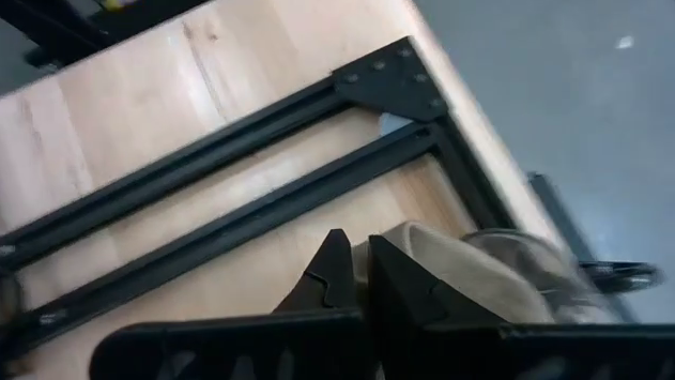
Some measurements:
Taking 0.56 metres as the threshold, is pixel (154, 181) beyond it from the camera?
No
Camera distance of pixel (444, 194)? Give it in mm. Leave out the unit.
240
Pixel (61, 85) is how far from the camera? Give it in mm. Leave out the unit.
272
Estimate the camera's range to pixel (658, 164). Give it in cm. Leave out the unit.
111.1
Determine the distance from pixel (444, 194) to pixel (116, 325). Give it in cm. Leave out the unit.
23.8
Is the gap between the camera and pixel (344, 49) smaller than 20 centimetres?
No
